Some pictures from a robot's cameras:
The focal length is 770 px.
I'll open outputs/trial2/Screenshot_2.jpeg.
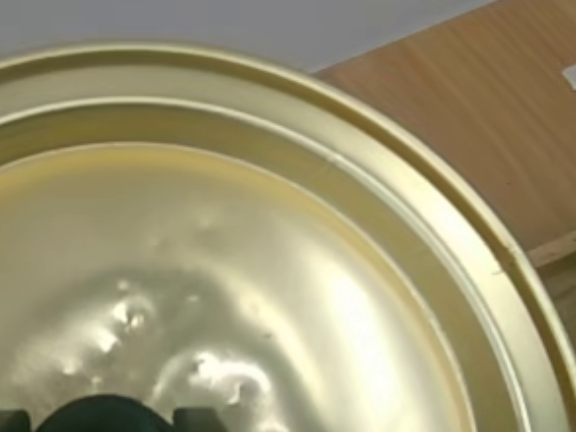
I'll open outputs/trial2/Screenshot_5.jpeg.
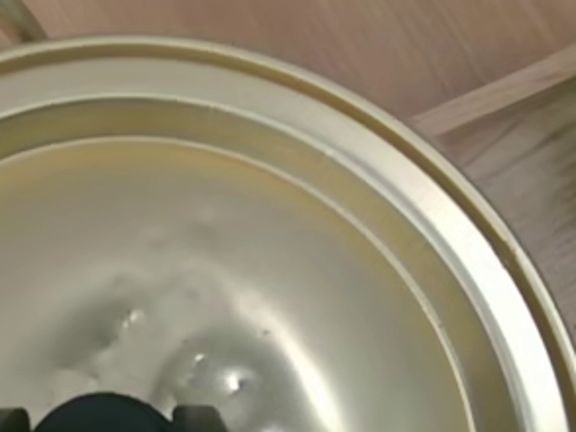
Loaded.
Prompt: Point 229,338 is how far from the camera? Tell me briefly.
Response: About 0.14 metres from the camera.

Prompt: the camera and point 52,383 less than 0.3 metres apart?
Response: Yes.

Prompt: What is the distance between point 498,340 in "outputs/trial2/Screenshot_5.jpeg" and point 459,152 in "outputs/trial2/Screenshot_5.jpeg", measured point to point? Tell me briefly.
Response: That's roughly 0.10 metres.

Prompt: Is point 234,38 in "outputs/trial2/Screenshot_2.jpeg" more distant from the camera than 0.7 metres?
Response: No.

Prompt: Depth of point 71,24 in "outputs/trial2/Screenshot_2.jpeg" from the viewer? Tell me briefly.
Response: It's roughly 0.32 metres from the lens.

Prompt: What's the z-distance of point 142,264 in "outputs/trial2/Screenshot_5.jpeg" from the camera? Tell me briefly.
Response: Its depth is about 0.15 metres.

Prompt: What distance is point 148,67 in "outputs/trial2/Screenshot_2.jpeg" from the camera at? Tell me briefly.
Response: 0.16 metres from the camera.

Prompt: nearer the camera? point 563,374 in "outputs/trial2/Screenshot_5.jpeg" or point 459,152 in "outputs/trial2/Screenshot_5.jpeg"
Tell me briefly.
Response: point 563,374 in "outputs/trial2/Screenshot_5.jpeg"

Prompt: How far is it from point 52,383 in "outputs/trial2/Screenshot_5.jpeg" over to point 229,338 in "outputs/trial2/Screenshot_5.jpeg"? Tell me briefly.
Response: That's roughly 0.03 metres.

